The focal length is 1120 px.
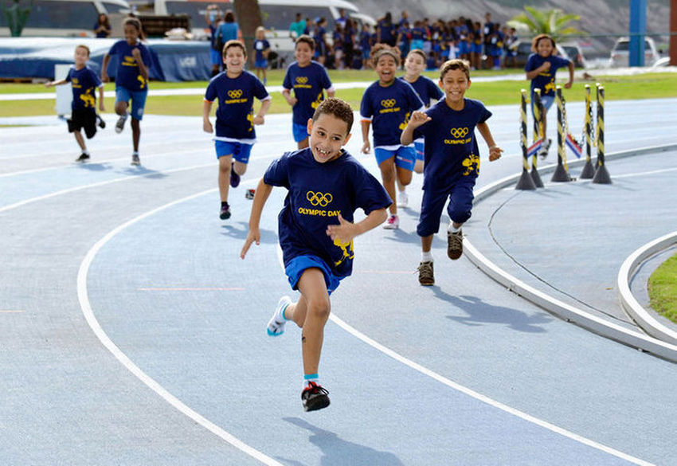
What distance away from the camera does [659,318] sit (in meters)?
8.54

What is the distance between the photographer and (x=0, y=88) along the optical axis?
3659 centimetres

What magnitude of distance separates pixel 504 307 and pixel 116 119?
62.2 ft

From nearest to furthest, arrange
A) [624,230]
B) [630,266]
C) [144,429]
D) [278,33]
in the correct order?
1. [144,429]
2. [630,266]
3. [624,230]
4. [278,33]

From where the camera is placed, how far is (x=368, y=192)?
6.65 metres

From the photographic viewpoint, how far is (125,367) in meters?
7.55

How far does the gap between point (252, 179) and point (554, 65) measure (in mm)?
5657

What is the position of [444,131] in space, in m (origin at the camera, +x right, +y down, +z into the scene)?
(0.95, -0.91, 10.00)

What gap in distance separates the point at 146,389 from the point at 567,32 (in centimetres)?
5167

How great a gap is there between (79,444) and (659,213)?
922cm

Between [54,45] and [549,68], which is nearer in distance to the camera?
[549,68]

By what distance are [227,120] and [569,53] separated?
37.9 m

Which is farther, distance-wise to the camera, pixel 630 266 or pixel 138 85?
pixel 138 85

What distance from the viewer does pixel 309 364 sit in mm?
6445

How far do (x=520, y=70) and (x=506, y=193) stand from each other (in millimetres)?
35155

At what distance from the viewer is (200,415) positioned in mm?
6523

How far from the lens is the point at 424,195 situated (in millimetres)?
10398

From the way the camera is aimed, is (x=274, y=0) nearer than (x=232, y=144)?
No

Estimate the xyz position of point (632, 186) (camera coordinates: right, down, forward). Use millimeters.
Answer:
(4288, -685, 16250)

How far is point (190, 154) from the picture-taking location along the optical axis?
20.8 meters

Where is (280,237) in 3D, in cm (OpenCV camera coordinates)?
(-36, 3, 695)

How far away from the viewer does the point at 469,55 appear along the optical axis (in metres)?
49.6

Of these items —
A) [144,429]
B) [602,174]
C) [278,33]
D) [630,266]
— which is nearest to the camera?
[144,429]
